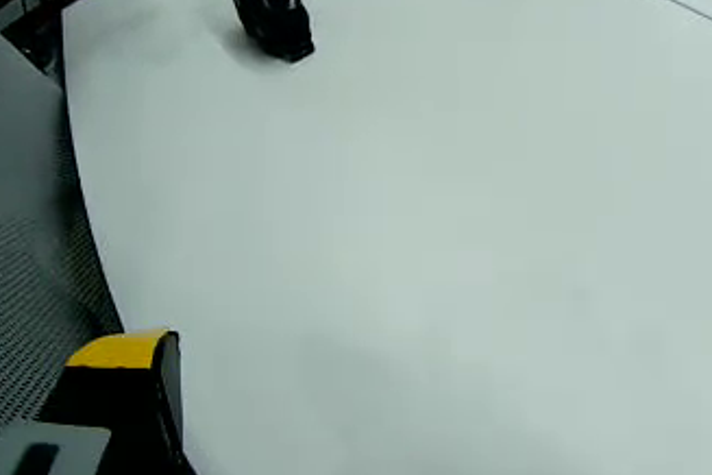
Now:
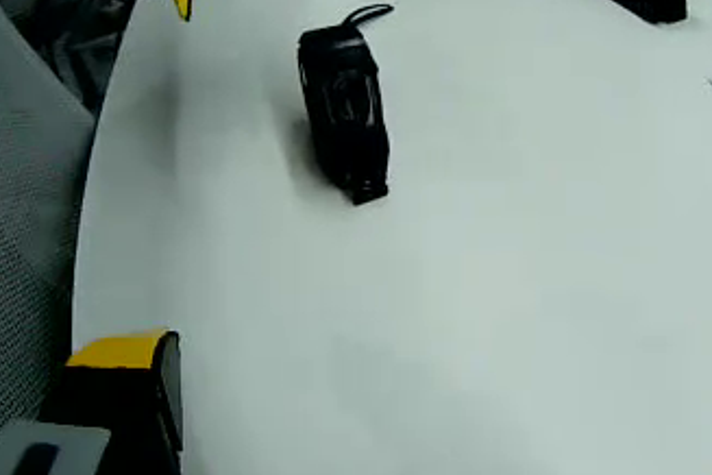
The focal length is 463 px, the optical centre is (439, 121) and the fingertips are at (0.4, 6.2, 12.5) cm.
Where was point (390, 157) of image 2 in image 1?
[310, 34]
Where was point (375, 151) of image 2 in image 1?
[300, 25]
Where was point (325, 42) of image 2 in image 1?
out of view
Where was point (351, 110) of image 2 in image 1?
out of view
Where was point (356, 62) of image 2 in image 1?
out of view
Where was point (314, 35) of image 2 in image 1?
out of view
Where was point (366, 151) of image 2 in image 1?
[294, 25]
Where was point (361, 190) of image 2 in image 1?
[295, 51]
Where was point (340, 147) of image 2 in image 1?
[274, 26]
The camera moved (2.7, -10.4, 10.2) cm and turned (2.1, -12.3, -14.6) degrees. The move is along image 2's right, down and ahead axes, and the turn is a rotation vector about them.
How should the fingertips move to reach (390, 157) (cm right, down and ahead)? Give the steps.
Same point in image 1: (310, 34)
Lens distortion: small
Corrected for the turn = (310, 34) rotated by (-2.1, 12.3, 14.6) degrees = (435, 37)
Parallax in y = 37 − 157 = -120 px
Pixels from centre = 37 − 121 = -84 px
Depth = (focal length × move down − pixels from centre × move ahead) ÷ parallax = (463 × (-10.4) − (-84) × 10.2) ÷ (-120) = (-4815.2 − (-856.8)) ÷ (-120) = -3958.4 ÷ (-120) = 33.0 cm
Right of the camera = (x − centre x) × depth ÷ focal length = (390 − 439) × 33.0 ÷ 463 = -3.5 cm
Down from the camera = (y − centre y) × depth ÷ focal length = (157 − 121) × 33.0 ÷ 463 = 2.6 cm
From the fingertips = (right, down, depth) − fingertips = (-3.5, 2.6, 33.0) − (0.4, 6.2, 12.5) = (-3.9, -3.6, 20.5) cm
Is that point where the fingertips would close? no
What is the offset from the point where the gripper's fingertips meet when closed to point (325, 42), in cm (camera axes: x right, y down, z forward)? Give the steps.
Same point in image 1: out of view, so can't triangulate
Depth ≈ 27.3 cm
Right of the camera ≈ -6.9 cm
Down from the camera ≈ -4.8 cm
From the fingertips = (right, down, depth) − fingertips = (-6.9, -4.8, 27.3) − (0.4, 6.2, 12.5) = (-7.3, -11.0, 14.8) cm
Is that point where the fingertips would close? no
